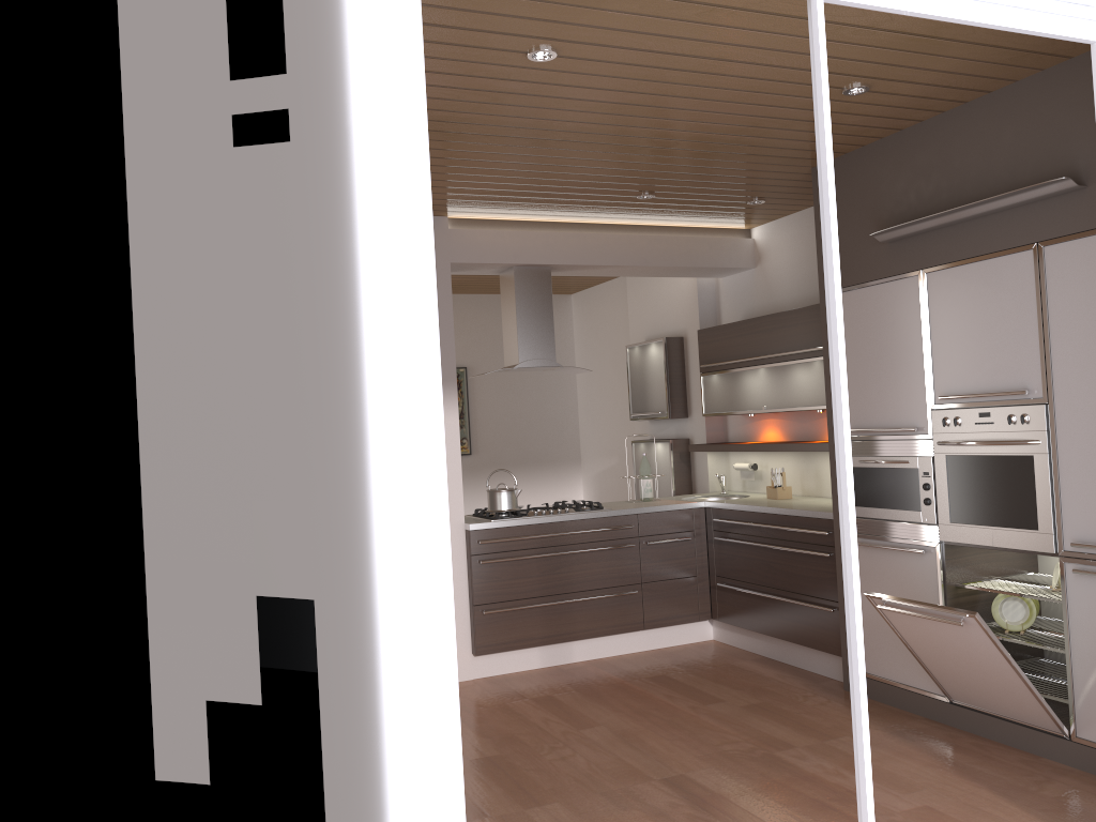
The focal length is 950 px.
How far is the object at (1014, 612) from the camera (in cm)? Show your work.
Edge pixels: (991, 610), (1038, 610)
Real span ≈ 20.8 cm
Span in pixels = 1038 - 991 = 47 px
Distance = focal length × real span / span in pixels = 950 × 20.8 / 47 = 420.4 cm
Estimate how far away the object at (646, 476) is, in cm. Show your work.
Edge pixels: (644, 453), (644, 500)
Real span ≈ 31.8 cm
Span in pixels = 500 - 453 = 47 px
Distance = focal length × real span / span in pixels = 950 × 31.8 / 47 = 642.8 cm
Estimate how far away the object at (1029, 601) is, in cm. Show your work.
Edge pixels: (999, 593), (1039, 611)
Real span ≈ 19.6 cm
Span in pixels = √((1039 - 999)² + (611 - 593)²) = 44 px
Distance = focal length × real span / span in pixels = 950 × 19.6 / 44 = 423.2 cm
